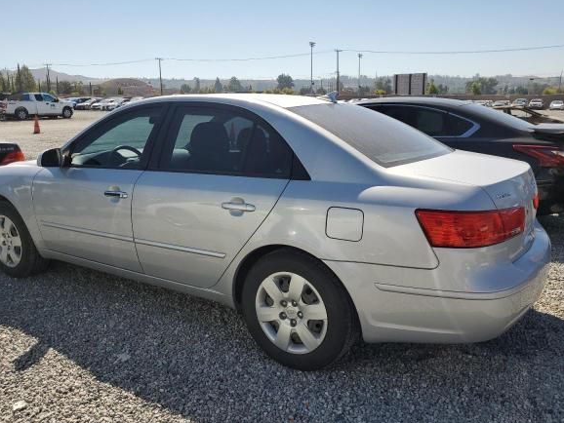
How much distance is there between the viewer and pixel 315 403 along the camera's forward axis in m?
2.70

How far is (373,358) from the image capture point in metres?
3.15

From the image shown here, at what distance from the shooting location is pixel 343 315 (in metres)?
2.77

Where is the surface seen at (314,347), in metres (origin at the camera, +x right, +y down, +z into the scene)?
(0.18, 0.76, 2.90)

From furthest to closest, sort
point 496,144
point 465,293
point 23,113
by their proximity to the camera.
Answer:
point 23,113
point 496,144
point 465,293

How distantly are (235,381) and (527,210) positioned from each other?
6.20 ft

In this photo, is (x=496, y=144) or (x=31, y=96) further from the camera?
(x=31, y=96)

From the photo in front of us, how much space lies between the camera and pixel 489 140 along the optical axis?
5.44 metres

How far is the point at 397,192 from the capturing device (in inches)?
102

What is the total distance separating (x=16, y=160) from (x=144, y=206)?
416 cm

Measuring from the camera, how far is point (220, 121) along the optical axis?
3.35 metres

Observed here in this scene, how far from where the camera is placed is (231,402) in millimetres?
2729

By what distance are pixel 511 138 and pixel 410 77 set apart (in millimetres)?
14843

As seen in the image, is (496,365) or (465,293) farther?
(496,365)

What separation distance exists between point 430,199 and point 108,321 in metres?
2.44

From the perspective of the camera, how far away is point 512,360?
3.09 metres

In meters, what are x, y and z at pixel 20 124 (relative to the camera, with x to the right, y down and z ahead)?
(-15.45, -5.17, 30.60)

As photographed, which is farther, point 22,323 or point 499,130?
point 499,130

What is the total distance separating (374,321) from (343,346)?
24 cm

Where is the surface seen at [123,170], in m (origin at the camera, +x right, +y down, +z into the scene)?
(-1.12, -0.29, 3.65)

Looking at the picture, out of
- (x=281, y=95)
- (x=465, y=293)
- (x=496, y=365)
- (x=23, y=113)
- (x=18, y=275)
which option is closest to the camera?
(x=465, y=293)

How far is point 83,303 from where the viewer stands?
13.1 feet

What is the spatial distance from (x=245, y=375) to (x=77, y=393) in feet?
3.03
